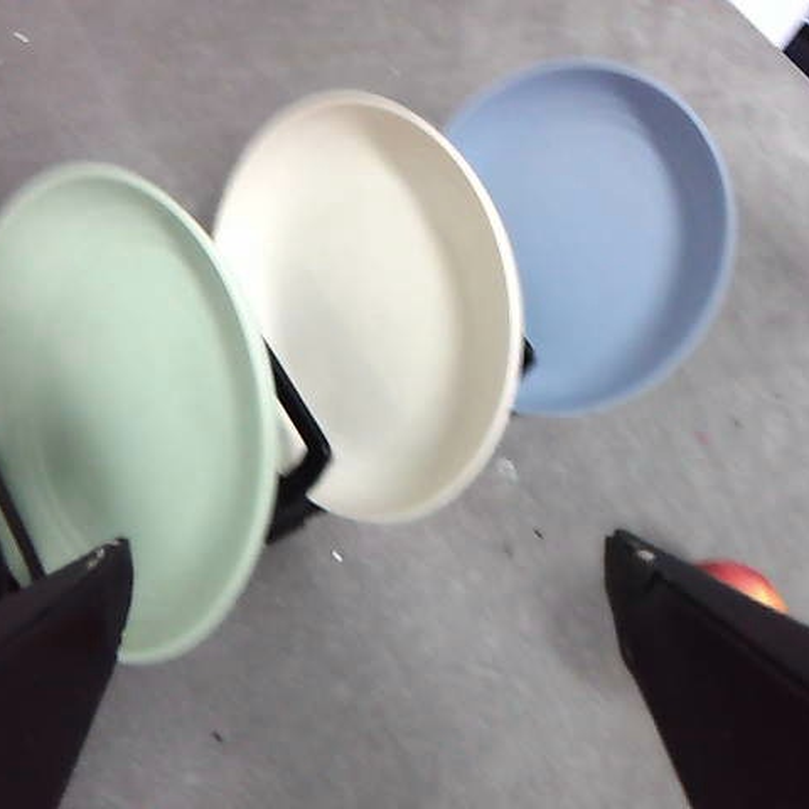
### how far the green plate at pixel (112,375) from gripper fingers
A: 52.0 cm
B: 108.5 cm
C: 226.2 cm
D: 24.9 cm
D: 24.9 cm

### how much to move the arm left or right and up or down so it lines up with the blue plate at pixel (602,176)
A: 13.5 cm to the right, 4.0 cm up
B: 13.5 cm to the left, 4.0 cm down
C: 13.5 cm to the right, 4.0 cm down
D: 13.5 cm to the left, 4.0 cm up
A: 13.5 cm to the right, 4.0 cm up

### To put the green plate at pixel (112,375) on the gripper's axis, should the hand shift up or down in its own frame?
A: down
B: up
A: down

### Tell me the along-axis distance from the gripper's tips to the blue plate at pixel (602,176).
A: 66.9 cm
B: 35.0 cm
B: 35.0 cm

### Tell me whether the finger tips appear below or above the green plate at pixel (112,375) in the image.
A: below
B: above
A: below

